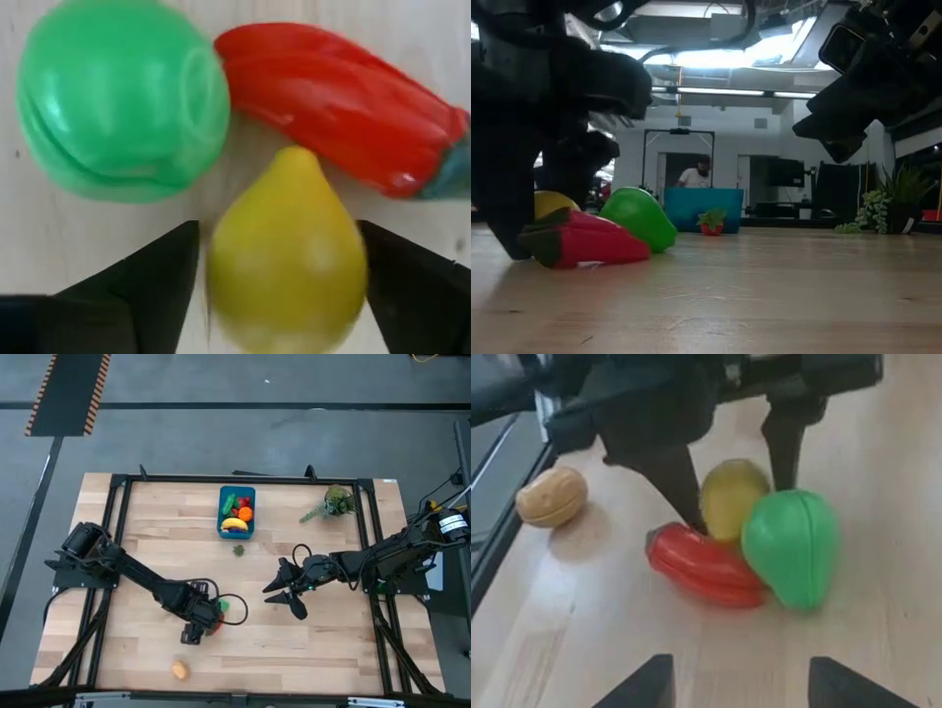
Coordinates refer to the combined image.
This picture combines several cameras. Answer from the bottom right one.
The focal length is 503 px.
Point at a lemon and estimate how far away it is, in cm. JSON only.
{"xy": [733, 494], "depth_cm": 27.8}
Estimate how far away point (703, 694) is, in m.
0.25
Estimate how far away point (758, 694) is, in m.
0.24
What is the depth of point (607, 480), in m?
0.43
